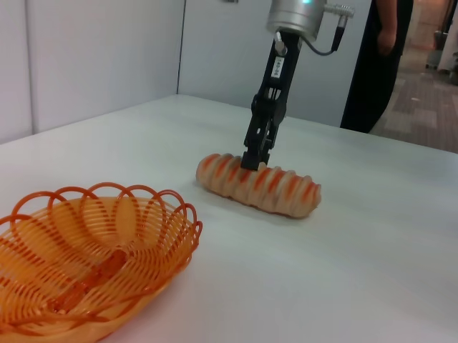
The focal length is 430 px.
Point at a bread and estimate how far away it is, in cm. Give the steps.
Location: (273, 189)
Opposite edges: (197, 169), (319, 202)
Span in pixels = √((319 − 197)² + (202 − 169)²) = 126 px
Physical span ≈ 14.4 cm
Distance from the camera = focal length × physical span / span in pixels = 430 × 14.4 / 126 = 49.1 cm
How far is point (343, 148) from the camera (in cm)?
75.8
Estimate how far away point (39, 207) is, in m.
0.44
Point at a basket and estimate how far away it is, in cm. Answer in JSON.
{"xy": [86, 261], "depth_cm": 35.2}
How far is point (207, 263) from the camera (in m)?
0.39
